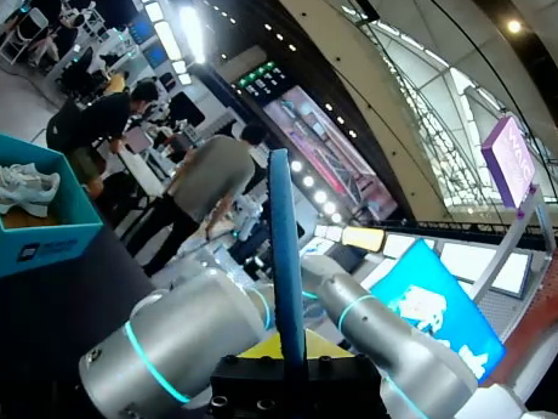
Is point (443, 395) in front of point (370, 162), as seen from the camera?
Yes
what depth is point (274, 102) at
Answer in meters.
6.29 m
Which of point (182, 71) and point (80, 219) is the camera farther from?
Point (182, 71)
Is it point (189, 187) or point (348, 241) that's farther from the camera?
Point (348, 241)
